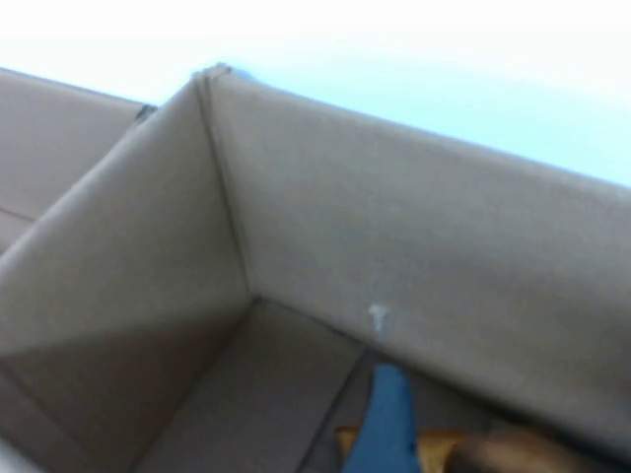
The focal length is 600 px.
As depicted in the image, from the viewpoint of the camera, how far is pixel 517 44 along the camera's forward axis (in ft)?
0.70

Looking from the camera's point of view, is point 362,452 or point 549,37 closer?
point 362,452

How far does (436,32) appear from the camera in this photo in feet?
0.72

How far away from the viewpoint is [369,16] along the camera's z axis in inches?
8.91

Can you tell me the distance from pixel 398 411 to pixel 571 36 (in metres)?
0.16

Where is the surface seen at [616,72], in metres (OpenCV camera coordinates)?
(0.104, -0.061, 0.207)

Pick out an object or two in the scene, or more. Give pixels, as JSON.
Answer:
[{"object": "orange snack packet", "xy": [439, 450]}]

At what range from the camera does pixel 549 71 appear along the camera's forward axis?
0.715ft

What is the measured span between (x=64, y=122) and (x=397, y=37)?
198 mm

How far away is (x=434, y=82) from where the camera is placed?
23.9 cm

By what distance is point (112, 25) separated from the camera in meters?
0.28

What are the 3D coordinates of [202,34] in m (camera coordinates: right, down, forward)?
(-0.049, -0.094, 0.264)

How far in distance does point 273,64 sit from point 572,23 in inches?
4.74

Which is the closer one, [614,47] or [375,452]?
[375,452]

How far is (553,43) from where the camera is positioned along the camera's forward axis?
0.681 feet

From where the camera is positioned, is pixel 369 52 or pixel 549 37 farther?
pixel 369 52

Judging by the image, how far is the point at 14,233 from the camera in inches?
16.84

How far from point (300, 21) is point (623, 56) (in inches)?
4.68
